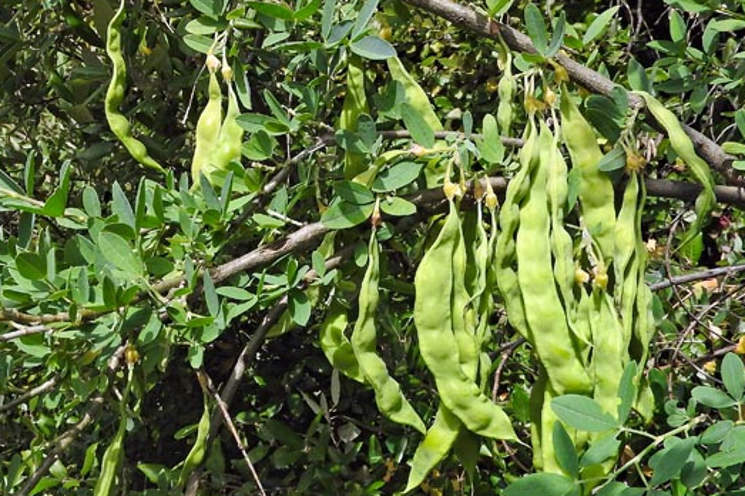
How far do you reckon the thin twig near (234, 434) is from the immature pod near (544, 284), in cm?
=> 23 cm
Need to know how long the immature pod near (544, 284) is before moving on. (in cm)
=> Estimated 14 cm.
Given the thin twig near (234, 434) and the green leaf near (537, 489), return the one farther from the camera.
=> The thin twig.
